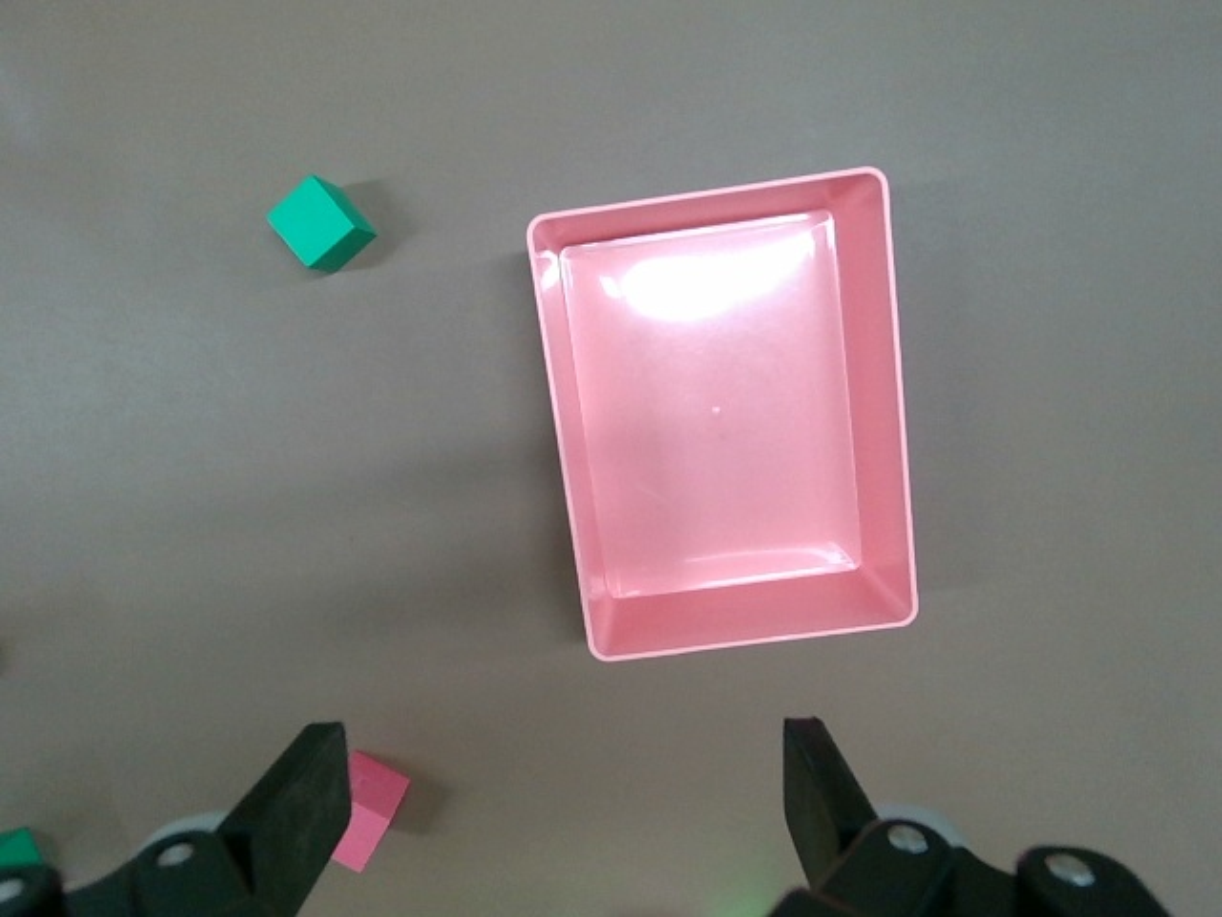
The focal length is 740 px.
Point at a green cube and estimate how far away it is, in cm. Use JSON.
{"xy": [316, 220], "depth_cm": 54.3}
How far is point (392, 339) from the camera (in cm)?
60.7
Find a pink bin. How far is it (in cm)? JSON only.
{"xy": [718, 323], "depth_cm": 59.6}
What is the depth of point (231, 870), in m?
0.10
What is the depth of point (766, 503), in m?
0.62
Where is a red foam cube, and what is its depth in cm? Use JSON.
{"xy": [379, 788], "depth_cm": 65.0}
